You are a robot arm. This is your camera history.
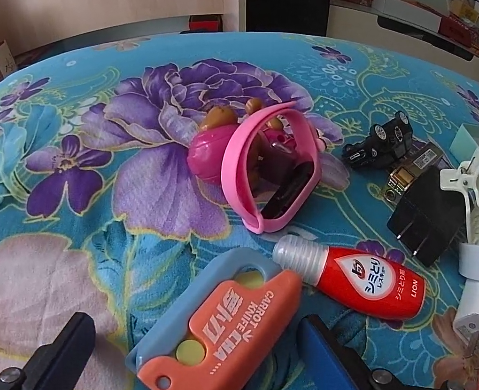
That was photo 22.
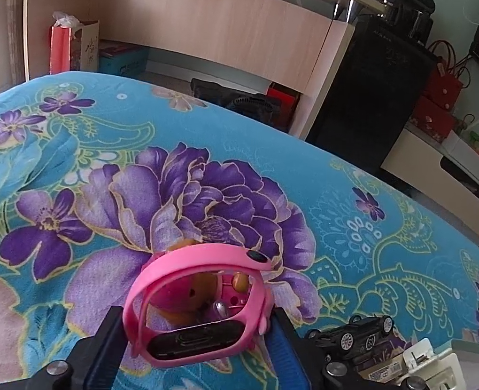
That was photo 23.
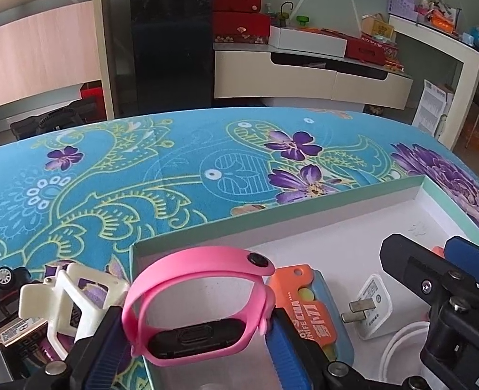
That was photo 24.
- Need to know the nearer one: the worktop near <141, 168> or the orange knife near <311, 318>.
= orange knife
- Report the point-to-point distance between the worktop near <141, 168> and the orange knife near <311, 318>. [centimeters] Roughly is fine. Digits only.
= 20
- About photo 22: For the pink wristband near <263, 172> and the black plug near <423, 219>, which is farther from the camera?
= pink wristband
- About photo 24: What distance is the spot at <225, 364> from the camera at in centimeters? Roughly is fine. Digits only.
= 13
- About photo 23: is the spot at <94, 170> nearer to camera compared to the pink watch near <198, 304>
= no
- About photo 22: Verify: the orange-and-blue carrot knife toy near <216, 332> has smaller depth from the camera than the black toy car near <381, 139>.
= yes
